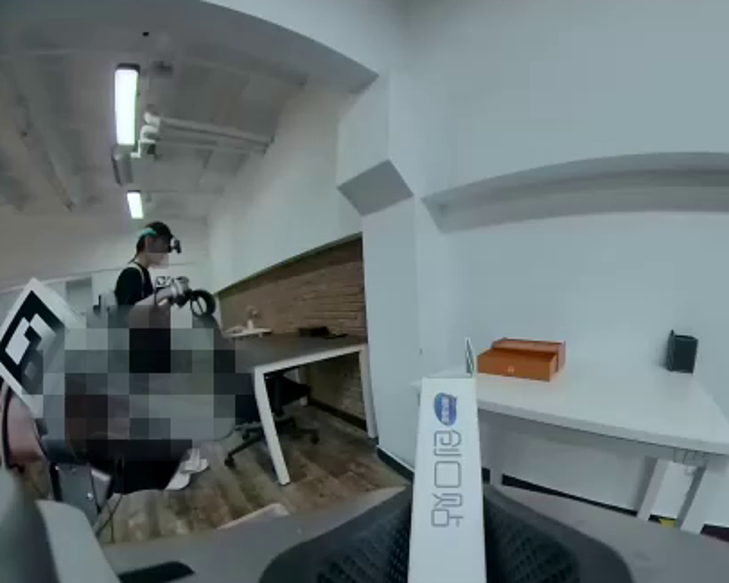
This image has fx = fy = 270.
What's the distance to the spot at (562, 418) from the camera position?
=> 0.55 m
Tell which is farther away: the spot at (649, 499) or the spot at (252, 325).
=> the spot at (252, 325)
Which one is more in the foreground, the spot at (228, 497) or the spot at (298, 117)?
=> the spot at (228, 497)
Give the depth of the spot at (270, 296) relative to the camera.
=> 4.12 m
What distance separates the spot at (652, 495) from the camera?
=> 0.59 m
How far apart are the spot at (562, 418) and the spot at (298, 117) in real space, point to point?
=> 3.76 m
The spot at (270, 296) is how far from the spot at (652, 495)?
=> 4.58 m
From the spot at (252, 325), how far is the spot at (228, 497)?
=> 3.28 m
